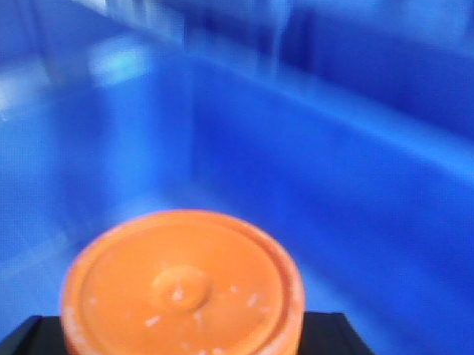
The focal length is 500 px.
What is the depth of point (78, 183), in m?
0.474
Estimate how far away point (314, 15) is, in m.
0.530
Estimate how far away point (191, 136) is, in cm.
53.0
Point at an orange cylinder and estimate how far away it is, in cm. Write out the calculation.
Position in the image: (184, 300)
Endpoints: (65, 339), (298, 339)
Size in the image = 298 − 65 = 233 px
Real size ≈ 4.1 cm
Depth = focal length × real size ÷ size in the image = 500 × 4.1 ÷ 233 = 8.8 cm
